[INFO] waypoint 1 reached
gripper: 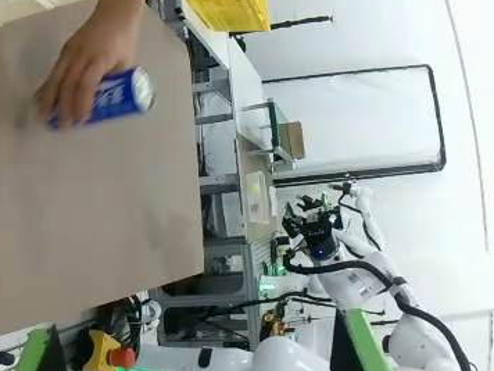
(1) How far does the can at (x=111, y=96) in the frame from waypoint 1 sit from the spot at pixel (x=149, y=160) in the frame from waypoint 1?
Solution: roughly 0.38m
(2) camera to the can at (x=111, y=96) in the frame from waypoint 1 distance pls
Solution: It's about 0.58m away.
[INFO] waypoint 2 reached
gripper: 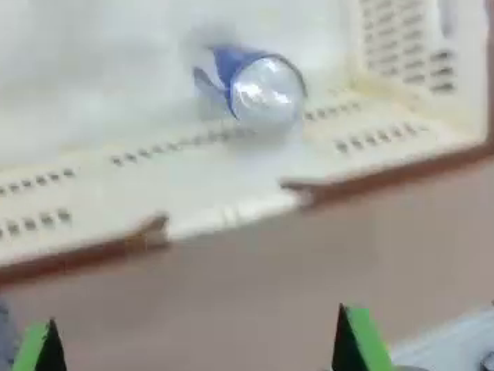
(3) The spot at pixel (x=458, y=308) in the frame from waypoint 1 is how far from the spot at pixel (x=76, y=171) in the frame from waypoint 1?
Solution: approx 4.32m
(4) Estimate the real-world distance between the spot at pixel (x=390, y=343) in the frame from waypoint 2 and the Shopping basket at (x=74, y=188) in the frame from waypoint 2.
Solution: About 0.47m, straight-line.
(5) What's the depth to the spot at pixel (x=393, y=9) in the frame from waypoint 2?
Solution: Its depth is about 0.38m.
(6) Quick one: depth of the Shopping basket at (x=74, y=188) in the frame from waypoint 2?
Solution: That's 0.34m.
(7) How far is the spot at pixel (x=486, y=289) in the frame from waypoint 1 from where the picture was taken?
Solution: Roughly 4.19m from the viewpoint.
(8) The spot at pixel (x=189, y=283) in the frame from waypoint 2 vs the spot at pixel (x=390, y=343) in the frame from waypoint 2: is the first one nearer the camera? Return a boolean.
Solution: True
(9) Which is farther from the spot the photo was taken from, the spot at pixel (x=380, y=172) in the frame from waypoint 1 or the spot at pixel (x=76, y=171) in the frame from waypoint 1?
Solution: Looks like the spot at pixel (x=380, y=172) in the frame from waypoint 1.
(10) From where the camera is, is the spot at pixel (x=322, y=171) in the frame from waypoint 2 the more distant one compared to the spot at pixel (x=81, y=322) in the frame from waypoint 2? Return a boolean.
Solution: False
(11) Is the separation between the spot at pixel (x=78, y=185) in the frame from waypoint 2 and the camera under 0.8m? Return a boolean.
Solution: True
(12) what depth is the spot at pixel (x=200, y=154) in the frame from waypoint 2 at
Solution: 0.37m from the camera.
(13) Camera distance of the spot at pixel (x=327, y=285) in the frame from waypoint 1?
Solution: Estimated at 1.26m.
